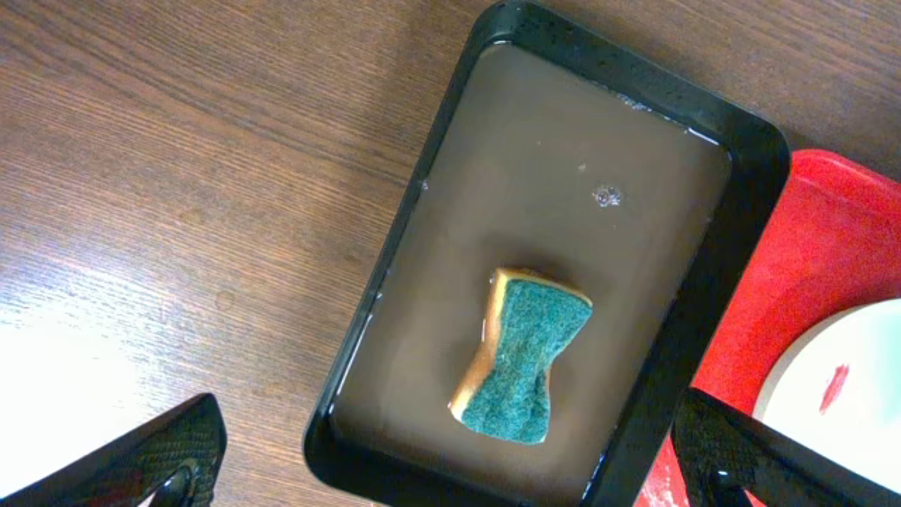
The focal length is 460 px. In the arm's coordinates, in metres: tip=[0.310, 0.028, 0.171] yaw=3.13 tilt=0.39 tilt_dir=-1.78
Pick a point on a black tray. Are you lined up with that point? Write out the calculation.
Black tray: at (732, 254)
Where the gripper would land: (424, 289)
Gap right in the picture ~ 0.174 m
Gap up in the picture ~ 0.025 m
Picture right, in the arm's axes = (cos(yaw), sin(yaw)) = (cos(3.13), sin(3.13)) = (-1.000, 0.012)
Picture up, in the arm's axes = (-sin(yaw), cos(yaw)) = (-0.012, -1.000)
Move = gap right * picture right + gap up * picture up = 0.174 * (-1.000, 0.012) + 0.025 * (-0.012, -1.000) = (-0.174, -0.023) m
New position = tip + move = (0.310, 0.028) + (-0.174, -0.023) = (0.136, 0.005) m
Distance to move = sqrt((-0.174)**2 + (-0.023)**2) = 0.176 m
Lined up (within 0.02 m)? 0.176 >= 0.02, so no
